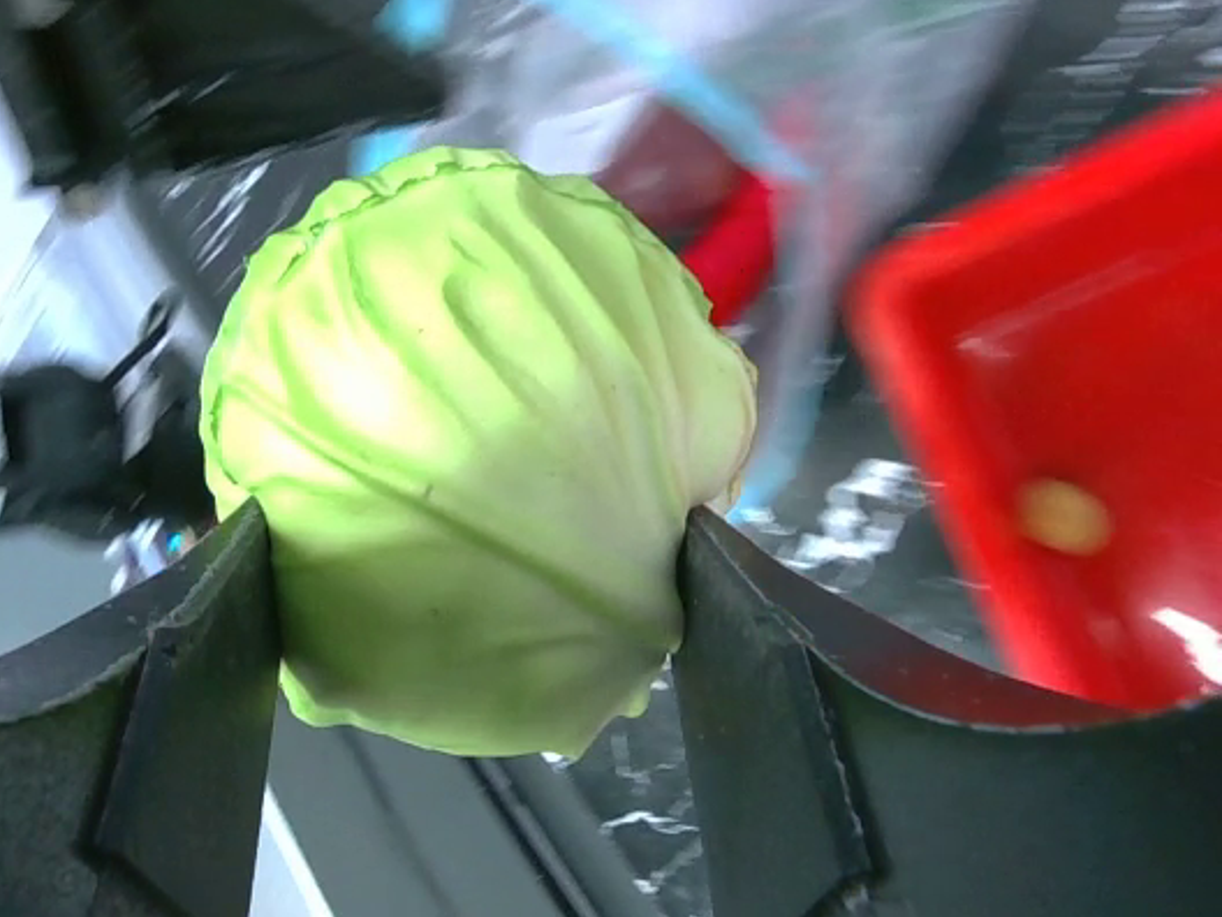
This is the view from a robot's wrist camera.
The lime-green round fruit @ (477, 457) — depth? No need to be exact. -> Approx. 12 cm.
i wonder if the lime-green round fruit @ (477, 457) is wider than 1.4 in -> Yes.
